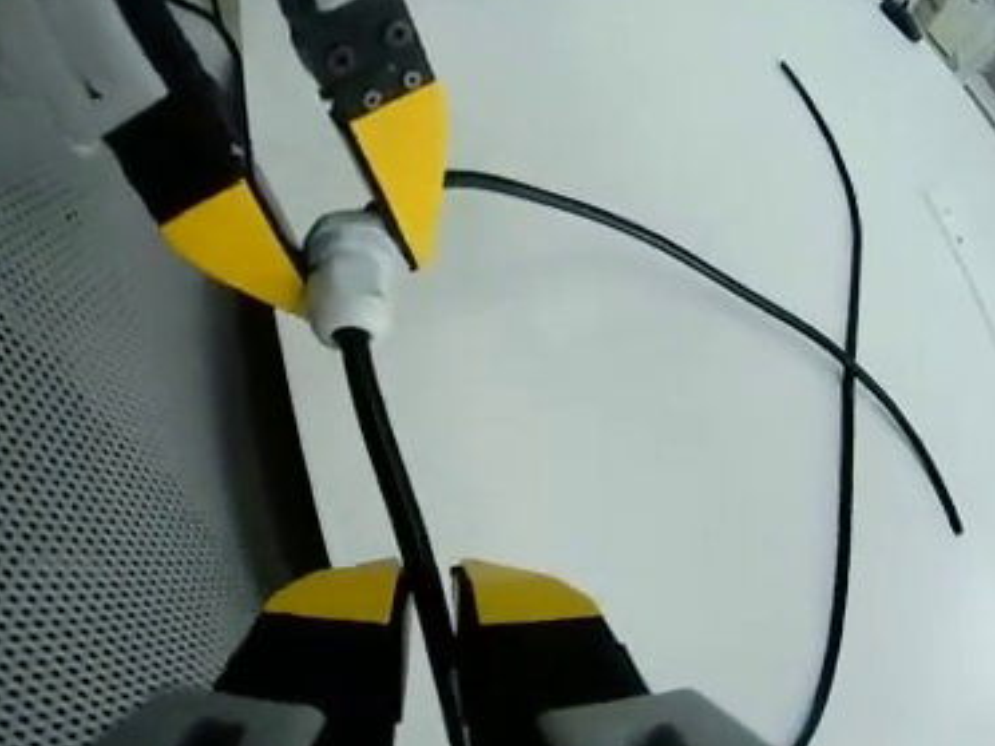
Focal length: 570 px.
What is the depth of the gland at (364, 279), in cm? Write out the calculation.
Actual size ≈ 2.1 cm
Opposite edges: (309, 277), (400, 281)
Apparent size = √((400 − 309)² + (281 − 277)²) = 91 px
Depth = focal length × actual size ÷ apparent size = 570 × 2.1 ÷ 91 = 13.2 cm
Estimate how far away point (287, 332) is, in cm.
22.3
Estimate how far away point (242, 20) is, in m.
0.31
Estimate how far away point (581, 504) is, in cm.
21.3
